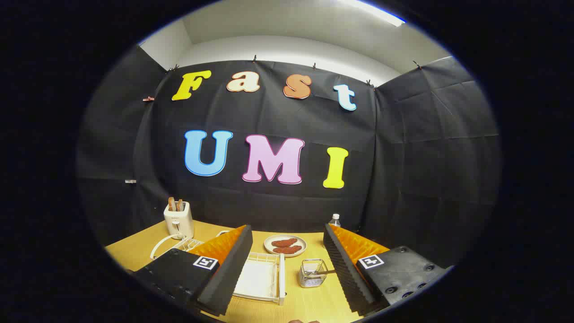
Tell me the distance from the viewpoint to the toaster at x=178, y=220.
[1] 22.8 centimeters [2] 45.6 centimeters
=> [2] 45.6 centimeters
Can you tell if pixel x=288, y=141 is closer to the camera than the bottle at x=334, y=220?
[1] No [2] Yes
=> [1] No
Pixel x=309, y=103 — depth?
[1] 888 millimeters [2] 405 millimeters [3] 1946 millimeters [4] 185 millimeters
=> [1] 888 millimeters
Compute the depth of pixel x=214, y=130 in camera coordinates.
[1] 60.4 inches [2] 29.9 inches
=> [2] 29.9 inches
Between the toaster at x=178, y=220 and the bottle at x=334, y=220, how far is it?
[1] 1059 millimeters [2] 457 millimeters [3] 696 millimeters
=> [3] 696 millimeters
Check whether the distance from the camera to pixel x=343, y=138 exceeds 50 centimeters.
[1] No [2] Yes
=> [2] Yes
